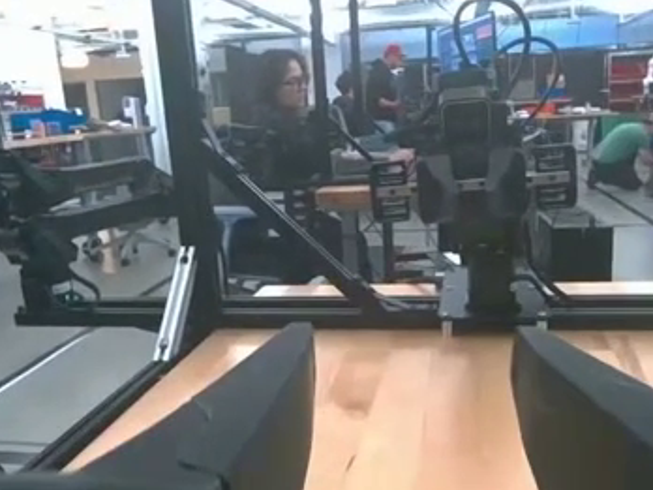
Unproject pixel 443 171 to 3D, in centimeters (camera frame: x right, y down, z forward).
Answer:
(10.5, -6.5, 54.5)

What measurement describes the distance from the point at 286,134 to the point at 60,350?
1.949m

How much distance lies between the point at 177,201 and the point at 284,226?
138mm

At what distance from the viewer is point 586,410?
0.253ft

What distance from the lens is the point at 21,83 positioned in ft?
16.788

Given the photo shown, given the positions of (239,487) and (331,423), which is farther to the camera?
(331,423)

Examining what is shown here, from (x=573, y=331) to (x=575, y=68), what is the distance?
4.833 m

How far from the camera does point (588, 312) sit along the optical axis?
697 millimetres

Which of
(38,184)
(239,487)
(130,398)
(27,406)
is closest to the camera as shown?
(239,487)

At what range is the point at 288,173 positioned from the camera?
7.725 feet

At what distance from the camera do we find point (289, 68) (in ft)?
9.011

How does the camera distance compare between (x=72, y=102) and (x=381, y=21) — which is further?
(x=72, y=102)

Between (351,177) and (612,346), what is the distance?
1722 millimetres

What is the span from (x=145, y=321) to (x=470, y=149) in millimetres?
492

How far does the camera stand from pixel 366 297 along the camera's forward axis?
2.456ft

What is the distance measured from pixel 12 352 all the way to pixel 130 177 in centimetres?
293.6

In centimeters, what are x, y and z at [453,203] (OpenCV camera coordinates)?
(11.2, -3.6, 53.6)

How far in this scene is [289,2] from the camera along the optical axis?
461.6cm

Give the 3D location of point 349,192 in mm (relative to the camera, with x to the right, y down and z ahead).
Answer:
(84, -183, 2155)

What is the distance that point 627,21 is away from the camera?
4854 mm

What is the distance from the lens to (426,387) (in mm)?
582

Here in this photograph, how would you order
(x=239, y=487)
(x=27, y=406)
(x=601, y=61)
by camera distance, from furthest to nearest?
(x=601, y=61) > (x=27, y=406) > (x=239, y=487)

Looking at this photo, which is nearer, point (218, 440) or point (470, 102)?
point (218, 440)
